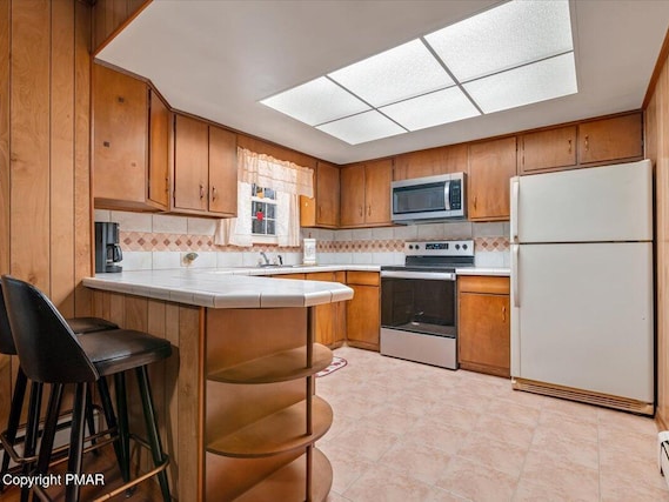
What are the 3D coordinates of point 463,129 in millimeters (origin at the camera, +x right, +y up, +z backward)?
(1129, 1059, -3126)

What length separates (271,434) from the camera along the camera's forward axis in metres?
1.39

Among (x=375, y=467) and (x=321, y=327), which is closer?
(x=375, y=467)

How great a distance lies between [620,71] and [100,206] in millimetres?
3421

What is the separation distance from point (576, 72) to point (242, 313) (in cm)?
234

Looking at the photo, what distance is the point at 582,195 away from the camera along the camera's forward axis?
2522mm

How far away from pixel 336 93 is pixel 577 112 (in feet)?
6.12

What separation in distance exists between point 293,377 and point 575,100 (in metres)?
2.68

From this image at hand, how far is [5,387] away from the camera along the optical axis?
5.63 feet

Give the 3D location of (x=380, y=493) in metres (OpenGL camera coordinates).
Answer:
(0.20, -1.07, -1.57)

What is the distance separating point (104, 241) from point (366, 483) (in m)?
2.09

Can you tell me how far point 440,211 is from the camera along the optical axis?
3.49 metres

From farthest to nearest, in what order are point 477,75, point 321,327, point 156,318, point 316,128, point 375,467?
1. point 321,327
2. point 316,128
3. point 477,75
4. point 375,467
5. point 156,318

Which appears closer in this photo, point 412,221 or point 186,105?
point 186,105

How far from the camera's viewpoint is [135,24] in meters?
1.70

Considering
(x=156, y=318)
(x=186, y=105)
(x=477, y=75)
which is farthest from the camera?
(x=186, y=105)

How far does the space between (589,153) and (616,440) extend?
2093mm

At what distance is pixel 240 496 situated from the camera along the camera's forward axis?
1.41m

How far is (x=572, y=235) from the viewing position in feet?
8.36

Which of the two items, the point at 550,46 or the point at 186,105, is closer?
the point at 550,46

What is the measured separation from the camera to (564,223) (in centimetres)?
257

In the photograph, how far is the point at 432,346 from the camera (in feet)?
10.9

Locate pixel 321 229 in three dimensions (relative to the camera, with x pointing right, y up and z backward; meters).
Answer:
(-0.17, 0.27, -4.58)
